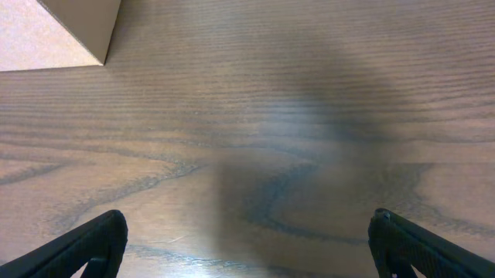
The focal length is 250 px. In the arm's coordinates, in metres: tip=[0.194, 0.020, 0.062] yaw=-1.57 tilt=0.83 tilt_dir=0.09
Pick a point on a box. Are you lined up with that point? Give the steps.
Box: at (56, 31)
Going straight down, the gripper lands at: (257, 235)
Gap right in the picture ≈ -0.153 m
Gap up in the picture ≈ 0.147 m
Picture right, in the arm's axes = (cos(yaw), sin(yaw)) = (cos(-1.57), sin(-1.57)) = (0.001, -1.000)
Picture up, in the arm's axes = (-sin(yaw), cos(yaw)) = (1.000, 0.001)
Move = gap right × picture right + gap up × picture up = -0.153 × (0.001, -1.000) + 0.147 × (1.000, 0.001) = (0.147, 0.153) m
Goal = tip + move = (0.194, 0.020) + (0.147, 0.153) = (0.341, 0.173) m
Distance to move = √(0.147² + 0.153²) = 0.212 m
Lined up (within 0.02 m)? 0.212 ≥ 0.02, so no
